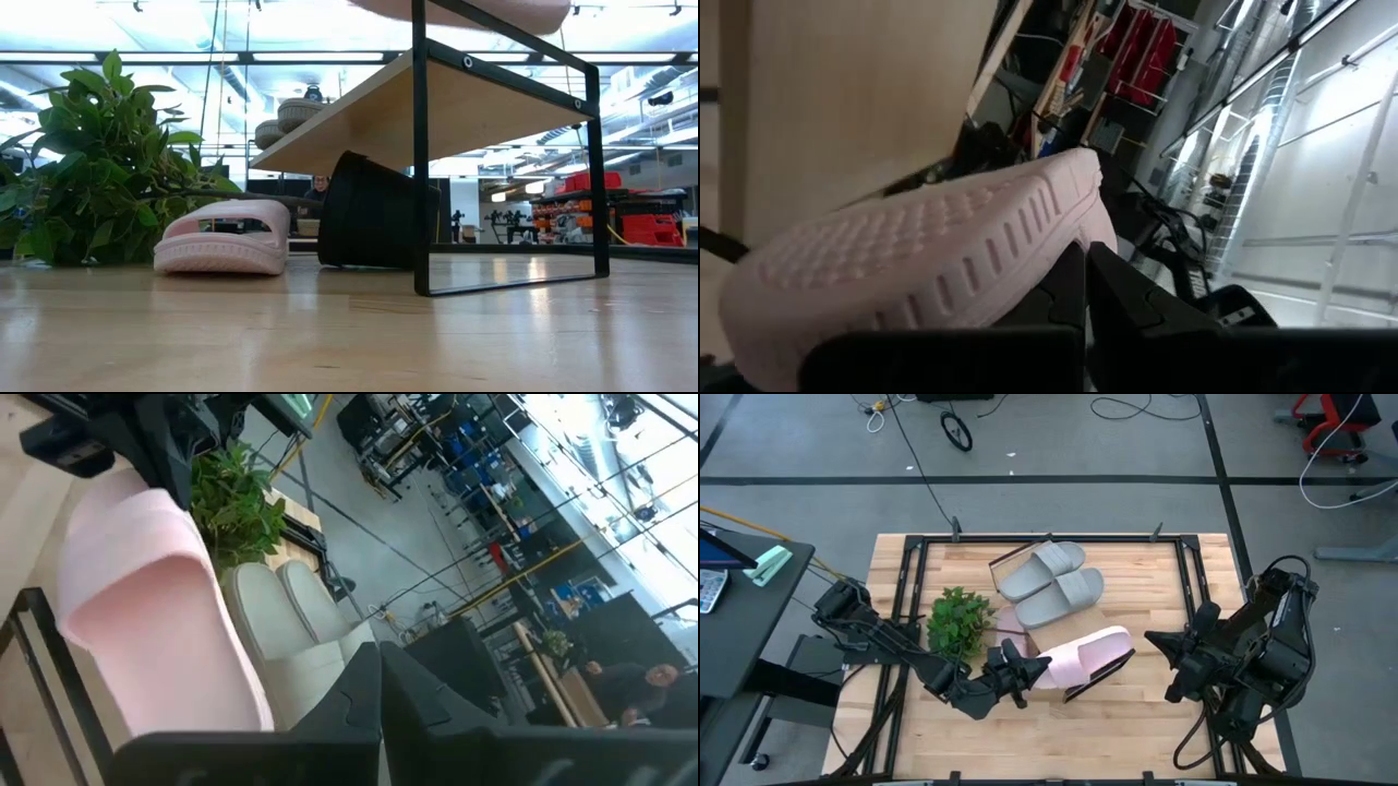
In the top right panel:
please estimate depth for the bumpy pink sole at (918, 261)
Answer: 0.08 metres
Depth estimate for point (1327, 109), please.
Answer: 3.46 metres
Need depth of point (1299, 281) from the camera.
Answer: 2.79 metres
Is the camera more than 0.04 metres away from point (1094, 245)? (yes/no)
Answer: Yes
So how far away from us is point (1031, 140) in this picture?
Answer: 2.35 metres
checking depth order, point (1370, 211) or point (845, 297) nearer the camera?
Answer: Point (845, 297)
